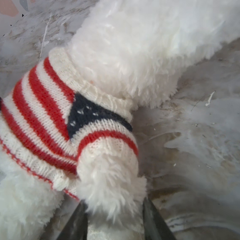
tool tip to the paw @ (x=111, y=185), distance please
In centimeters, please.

about 2.6 cm

